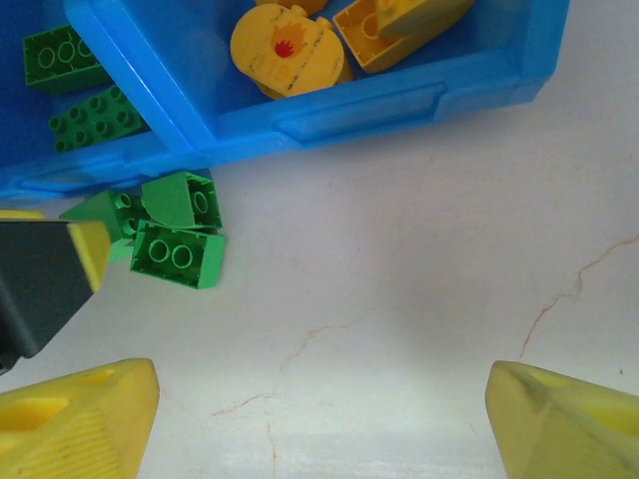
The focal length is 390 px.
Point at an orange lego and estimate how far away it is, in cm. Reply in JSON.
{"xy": [292, 54], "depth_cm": 19.2}
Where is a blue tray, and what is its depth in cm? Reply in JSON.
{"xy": [163, 49], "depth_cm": 14.7}
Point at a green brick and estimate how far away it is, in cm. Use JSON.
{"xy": [61, 65], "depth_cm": 24.9}
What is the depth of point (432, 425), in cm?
20.5
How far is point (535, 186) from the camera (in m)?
0.20
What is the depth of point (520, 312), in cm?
19.5
